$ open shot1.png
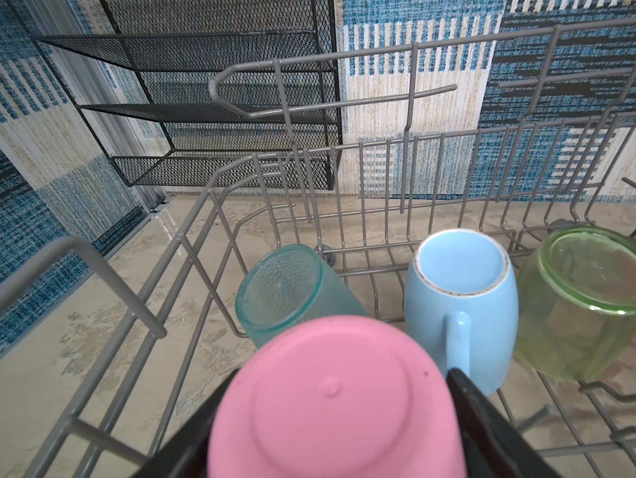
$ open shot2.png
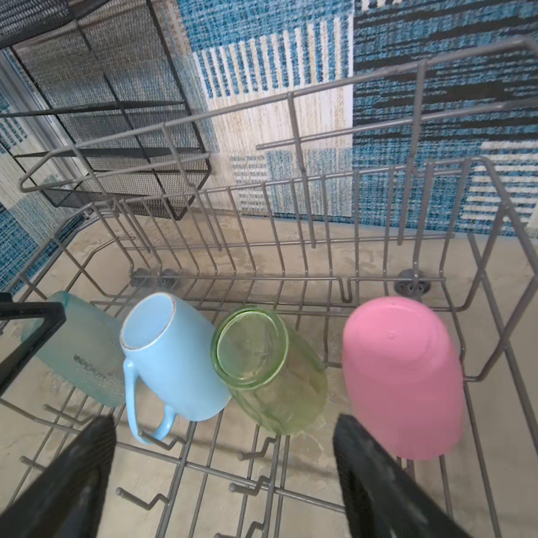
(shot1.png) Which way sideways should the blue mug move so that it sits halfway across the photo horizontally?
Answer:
left
